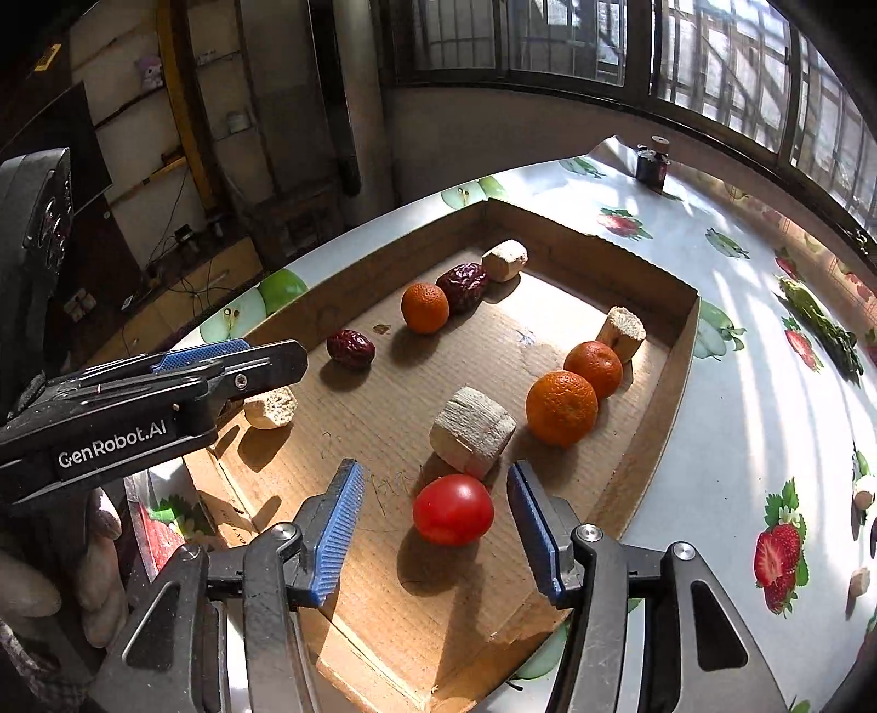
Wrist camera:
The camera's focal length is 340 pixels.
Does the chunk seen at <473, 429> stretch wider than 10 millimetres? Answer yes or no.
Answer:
yes
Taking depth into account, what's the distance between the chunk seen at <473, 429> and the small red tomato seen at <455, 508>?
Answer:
I'd say 33 millimetres.
